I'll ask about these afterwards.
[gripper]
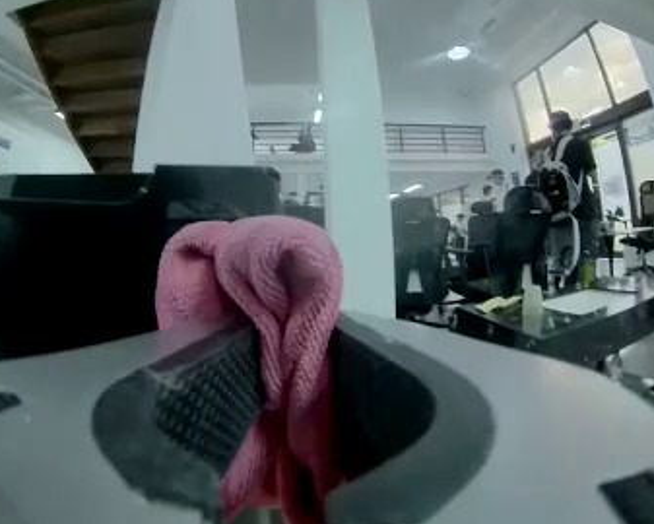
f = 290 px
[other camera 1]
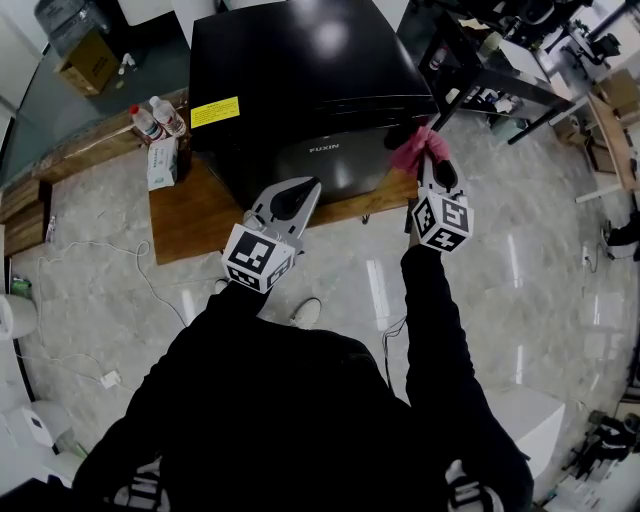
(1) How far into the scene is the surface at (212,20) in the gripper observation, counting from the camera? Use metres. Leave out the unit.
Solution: 1.66
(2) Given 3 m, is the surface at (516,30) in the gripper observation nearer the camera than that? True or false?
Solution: false
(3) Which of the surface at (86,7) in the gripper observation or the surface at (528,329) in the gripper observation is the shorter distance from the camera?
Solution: surface at (528,329) in the gripper observation
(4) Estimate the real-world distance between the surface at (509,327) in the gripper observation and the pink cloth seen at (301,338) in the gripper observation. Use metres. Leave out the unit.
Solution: 1.11
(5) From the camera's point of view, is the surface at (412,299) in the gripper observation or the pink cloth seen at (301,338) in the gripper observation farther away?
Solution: surface at (412,299) in the gripper observation
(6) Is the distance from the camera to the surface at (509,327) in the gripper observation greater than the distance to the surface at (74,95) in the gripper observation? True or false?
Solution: false
